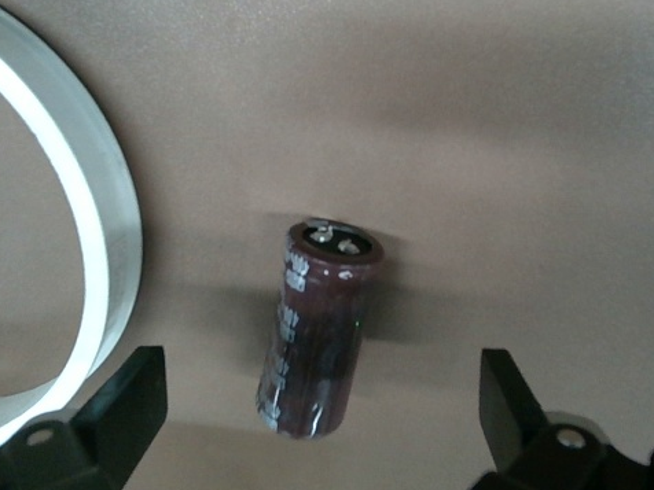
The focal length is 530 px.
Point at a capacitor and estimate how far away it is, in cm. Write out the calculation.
Position in the image: (331, 258)
Edges: (288, 436), (340, 223)
Size in the image = sqrt((340 - 288)**2 + (436 - 223)**2) = 219 px
Physical size ~ 6.7 cm
Depth = focal length * physical size / size in the image = 530 * 6.7 / 219 = 16.2 cm
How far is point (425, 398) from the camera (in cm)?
18.7
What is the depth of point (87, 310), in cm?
16.0
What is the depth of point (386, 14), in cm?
15.4
